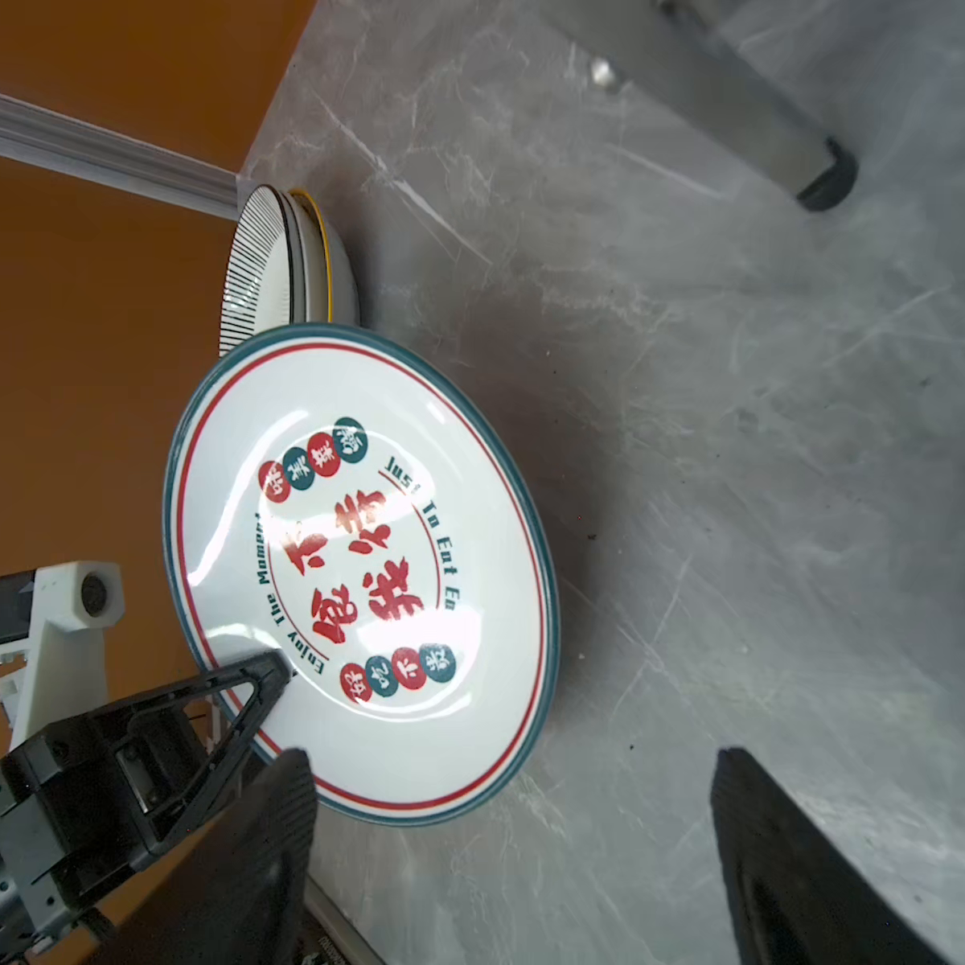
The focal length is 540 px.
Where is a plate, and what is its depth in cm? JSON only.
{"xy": [368, 568], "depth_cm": 23.3}
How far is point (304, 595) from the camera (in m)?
0.25
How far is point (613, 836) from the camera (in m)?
0.21
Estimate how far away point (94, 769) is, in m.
0.23
